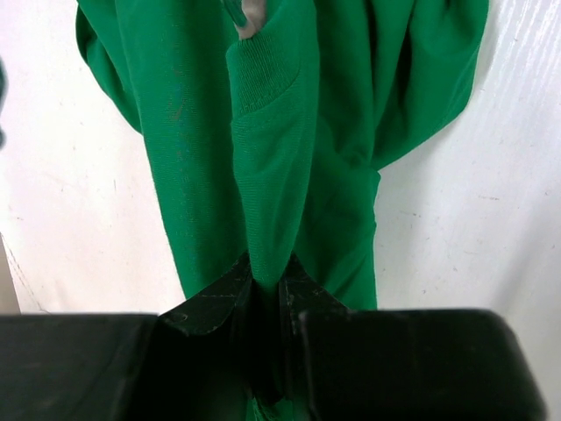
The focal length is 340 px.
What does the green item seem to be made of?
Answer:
Soft knitted fabric
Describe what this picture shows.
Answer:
A black gripper holds a bunched-up piece of green cloth, which looks like a garment, over a scuffed white surface.
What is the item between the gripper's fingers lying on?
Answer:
A white surface
Not the pixel distance, the real one: how far is the spot at (379, 273) from the spot at (373, 389)? Answer in millimeters. No need to be exact. Number only.
Answer:
216
